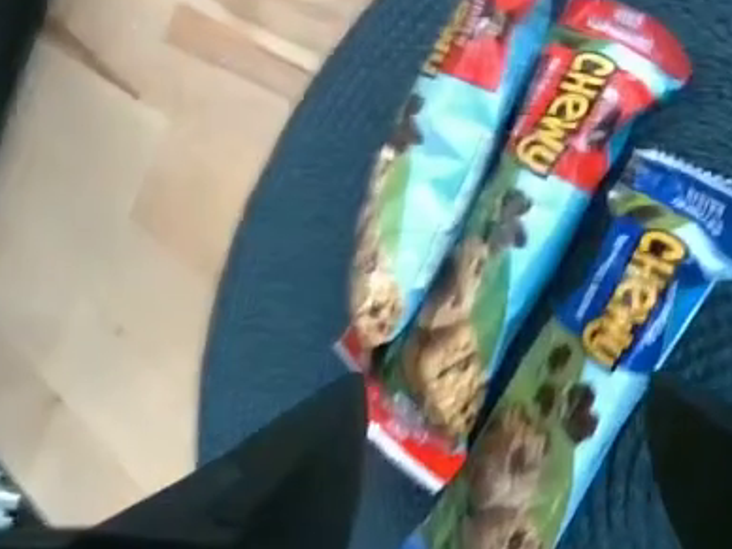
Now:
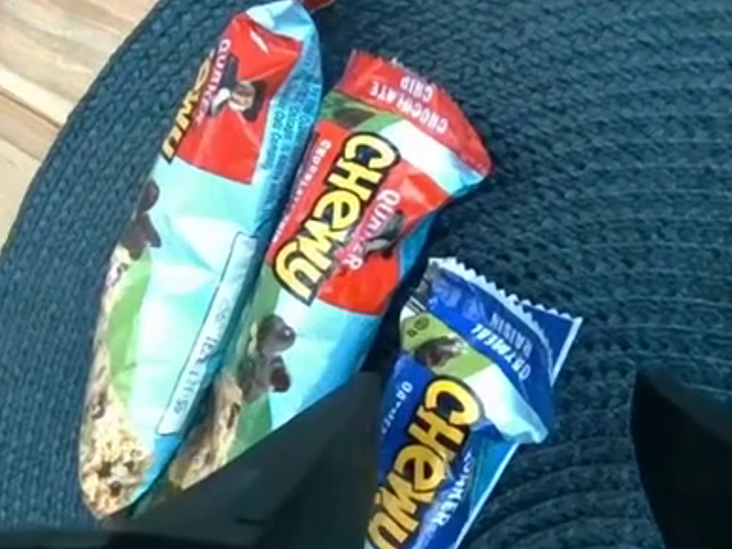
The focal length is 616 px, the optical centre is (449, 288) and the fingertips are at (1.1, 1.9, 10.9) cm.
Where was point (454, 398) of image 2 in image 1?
[663, 243]
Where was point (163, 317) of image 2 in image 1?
[423, 196]
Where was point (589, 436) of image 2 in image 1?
out of view
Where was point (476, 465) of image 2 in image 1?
[678, 298]
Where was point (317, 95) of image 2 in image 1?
[545, 27]
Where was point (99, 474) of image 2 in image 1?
[369, 315]
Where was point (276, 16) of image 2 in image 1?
out of view
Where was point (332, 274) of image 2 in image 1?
[565, 155]
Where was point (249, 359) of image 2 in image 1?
[494, 223]
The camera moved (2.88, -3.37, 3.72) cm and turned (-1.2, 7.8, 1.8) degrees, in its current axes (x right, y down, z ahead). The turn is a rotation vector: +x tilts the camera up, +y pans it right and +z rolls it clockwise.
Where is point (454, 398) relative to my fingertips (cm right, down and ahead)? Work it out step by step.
Match in image 1: (663, 243)
Lens distortion: small
Without the rotation = (663, 243) rotated by (1.2, -7.8, -1.8) degrees = (571, 227)
Shift in y = 227 - 398 = -171 px
Pixels from centre = 227 - 288 = -61 px
Depth = (focal length × move down - pixels from centre × move ahead) / shift = (616 × (-3.37) - (-61) × 3.72) / (-171) = (-2075.92 - (-226.92)) / (-171) = -1849 / (-171) = 10.8 cm
Right of the camera = (x - centre x) × depth / focal length = (454 - 449) × 10.8 / 616 = 0.1 cm
Down from the camera = (y - centre y) × depth / focal length = (398 - 288) × 10.8 / 616 = 1.9 cm
Offset = (right, down, depth) - fingertips = (0.1, 1.9, 10.8) - (1.1, 1.9, 10.9) = (-1.0, 0.0, -0.1) cm
If I closed now, would that point be between the fingertips? yes
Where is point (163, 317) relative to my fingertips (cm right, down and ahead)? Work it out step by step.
Match in image 1: (423, 196)
Lens distortion: small
Without the rotation = (423, 196) rotated by (1.2, -7.8, -1.8) degrees = (335, 183)
Shift in x = 335 - 163 = 172 px
Pixels from centre = 335 - 449 = -114 px
Depth = (focal length × move right - pixels from centre × move ahead) / shift = (616 × 2.88 - (-114) × 3.72) / 172 = (1774.08 - (-424.08)) / 172 = 2198.16 / 172 = 12.8 cm
Right of the camera = (x - centre x) × depth / focal length = (163 - 449) × 12.8 / 616 = -5.9 cm
Down from the camera = (y - centre y) × depth / focal length = (317 - 288) × 12.8 / 616 = 0.6 cm
Offset = (right, down, depth) - fingertips = (-5.9, 0.6, 12.8) - (1.1, 1.9, 10.9) = (-7.0, -1.3, 1.9) cm
If I closed now, would that point be between the fingertips? no
